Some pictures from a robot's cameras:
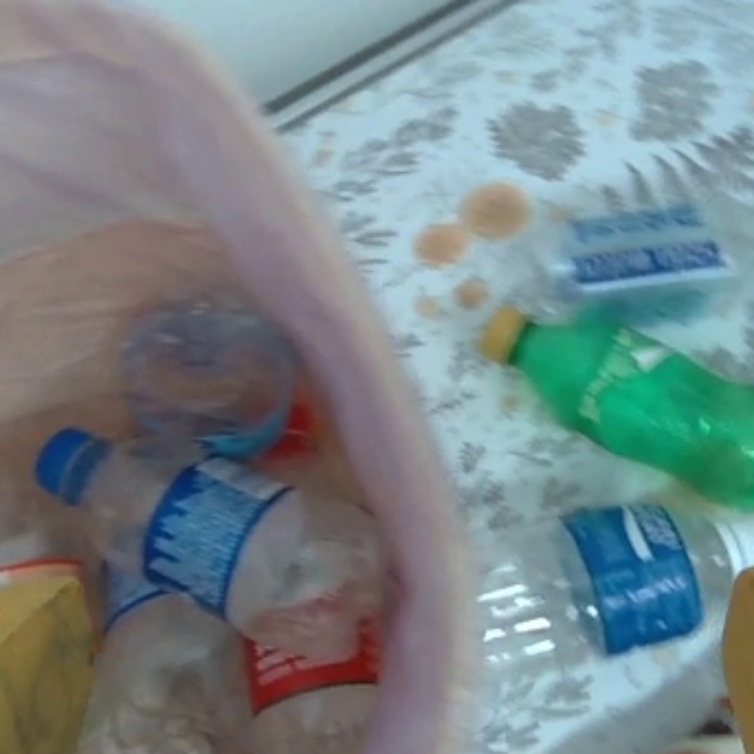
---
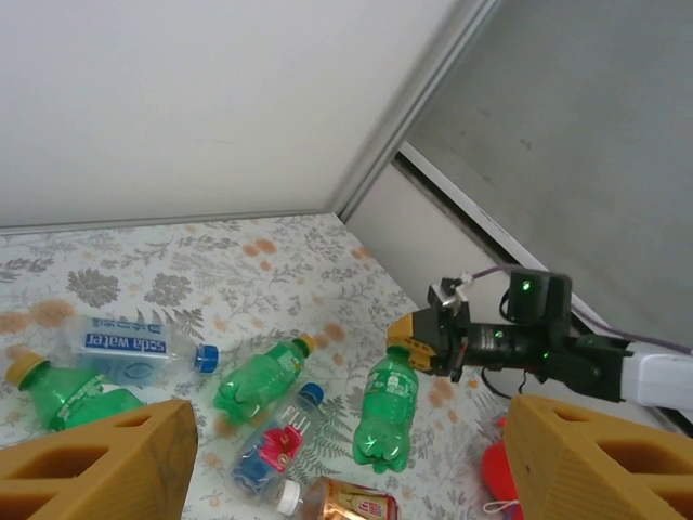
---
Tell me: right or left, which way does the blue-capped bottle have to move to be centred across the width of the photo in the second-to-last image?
left
